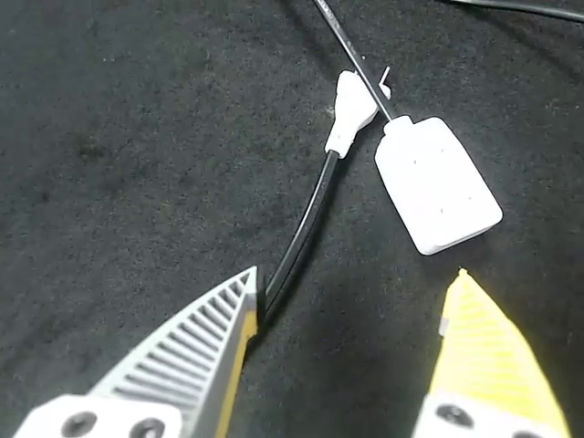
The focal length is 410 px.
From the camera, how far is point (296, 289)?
0.542ft

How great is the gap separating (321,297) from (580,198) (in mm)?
115

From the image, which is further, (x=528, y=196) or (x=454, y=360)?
(x=528, y=196)

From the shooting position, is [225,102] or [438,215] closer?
[438,215]

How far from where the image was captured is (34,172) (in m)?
0.192

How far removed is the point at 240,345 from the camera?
0.344 ft

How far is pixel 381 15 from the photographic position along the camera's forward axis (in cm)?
21.2

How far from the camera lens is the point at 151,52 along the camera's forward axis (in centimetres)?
21.3

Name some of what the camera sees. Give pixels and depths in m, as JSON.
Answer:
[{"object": "white rectangular socket block", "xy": [437, 182], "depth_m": 0.156}]

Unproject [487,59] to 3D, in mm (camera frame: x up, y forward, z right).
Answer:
(74, 199, 98)

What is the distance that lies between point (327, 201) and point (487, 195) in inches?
2.42

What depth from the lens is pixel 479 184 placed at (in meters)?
0.155

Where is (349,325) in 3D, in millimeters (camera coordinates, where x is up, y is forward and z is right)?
(-43, 160, 26)

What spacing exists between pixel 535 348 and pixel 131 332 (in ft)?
0.501

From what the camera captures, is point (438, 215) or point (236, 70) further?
point (236, 70)

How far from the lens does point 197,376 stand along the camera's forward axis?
86mm

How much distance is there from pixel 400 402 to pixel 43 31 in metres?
0.248

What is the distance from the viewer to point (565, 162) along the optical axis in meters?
0.178
